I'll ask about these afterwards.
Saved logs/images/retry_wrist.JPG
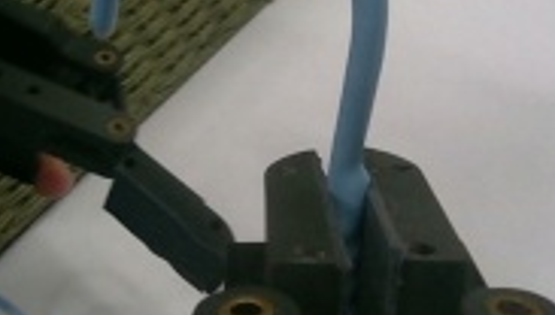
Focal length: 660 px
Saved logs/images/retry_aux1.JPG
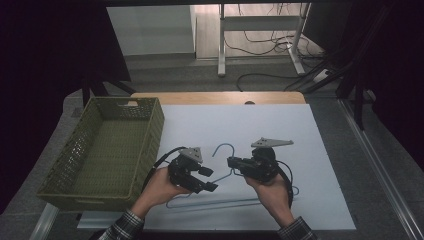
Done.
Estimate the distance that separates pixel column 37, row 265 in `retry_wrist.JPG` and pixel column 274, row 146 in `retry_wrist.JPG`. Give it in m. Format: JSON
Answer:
{"result_m": 0.137}
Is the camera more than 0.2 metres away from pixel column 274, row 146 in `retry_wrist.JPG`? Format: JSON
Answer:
{"result": true}
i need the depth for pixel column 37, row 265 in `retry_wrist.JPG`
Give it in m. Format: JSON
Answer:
{"result_m": 0.339}
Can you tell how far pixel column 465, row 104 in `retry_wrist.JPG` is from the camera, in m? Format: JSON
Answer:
{"result_m": 0.297}
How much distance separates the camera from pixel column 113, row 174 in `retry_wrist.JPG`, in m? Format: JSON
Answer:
{"result_m": 0.168}
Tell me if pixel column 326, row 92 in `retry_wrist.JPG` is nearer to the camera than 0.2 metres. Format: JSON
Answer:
{"result": false}
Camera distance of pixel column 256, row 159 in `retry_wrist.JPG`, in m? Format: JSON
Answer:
{"result_m": 0.327}
